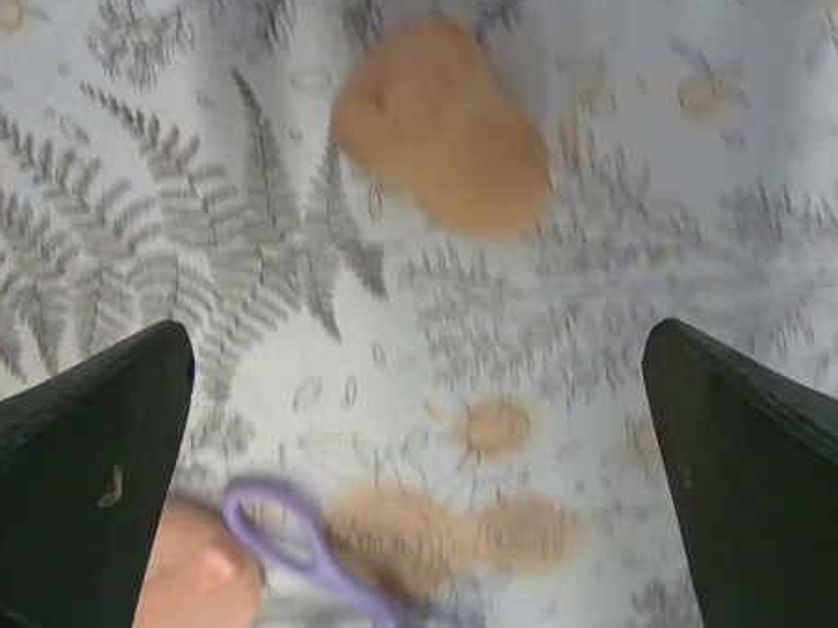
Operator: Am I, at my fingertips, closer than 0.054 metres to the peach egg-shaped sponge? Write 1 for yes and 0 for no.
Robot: 1
